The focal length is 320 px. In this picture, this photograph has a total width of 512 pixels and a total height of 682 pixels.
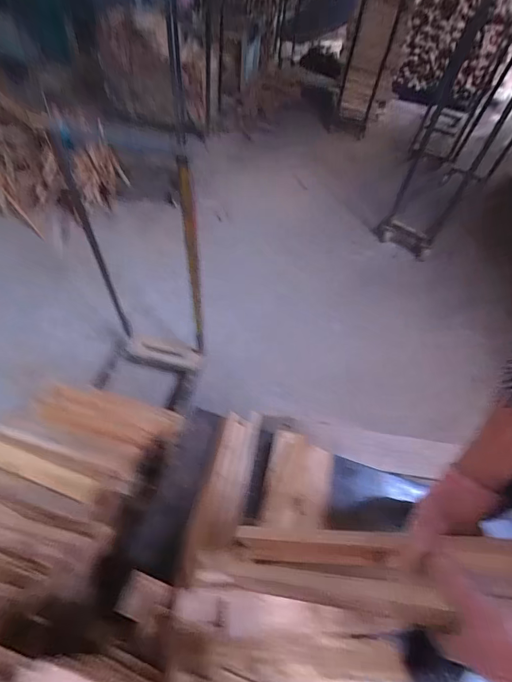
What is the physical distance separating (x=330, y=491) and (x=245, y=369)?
3.968ft

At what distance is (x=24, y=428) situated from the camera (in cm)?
112.2

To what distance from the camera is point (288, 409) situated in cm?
198.3

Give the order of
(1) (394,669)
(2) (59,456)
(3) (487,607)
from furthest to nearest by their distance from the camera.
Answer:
(2) (59,456)
(1) (394,669)
(3) (487,607)

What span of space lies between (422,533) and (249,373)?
64.66 inches

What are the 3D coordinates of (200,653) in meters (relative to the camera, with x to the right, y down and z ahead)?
(-0.099, 0.557, 0.586)

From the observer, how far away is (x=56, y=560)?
30.98 inches

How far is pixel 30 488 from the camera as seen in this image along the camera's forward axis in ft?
3.229

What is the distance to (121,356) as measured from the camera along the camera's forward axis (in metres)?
1.821

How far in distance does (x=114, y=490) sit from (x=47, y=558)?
0.835 ft

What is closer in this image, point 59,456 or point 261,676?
point 261,676

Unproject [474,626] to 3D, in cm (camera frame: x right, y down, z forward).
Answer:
(22.2, 29.1, 33.9)

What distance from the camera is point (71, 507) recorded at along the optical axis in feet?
3.149

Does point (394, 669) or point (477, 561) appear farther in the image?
point (394, 669)

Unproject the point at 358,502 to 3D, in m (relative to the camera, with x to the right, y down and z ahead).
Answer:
(0.287, 0.453, 0.922)

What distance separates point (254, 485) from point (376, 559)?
450mm

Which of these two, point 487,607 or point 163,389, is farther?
point 163,389

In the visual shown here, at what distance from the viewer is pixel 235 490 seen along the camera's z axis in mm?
842

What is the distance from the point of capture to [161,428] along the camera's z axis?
4.437ft

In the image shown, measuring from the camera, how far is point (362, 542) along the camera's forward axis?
0.461 m

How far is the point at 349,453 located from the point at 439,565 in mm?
988

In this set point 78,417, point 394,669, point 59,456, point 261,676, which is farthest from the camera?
point 78,417

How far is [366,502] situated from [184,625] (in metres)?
0.544
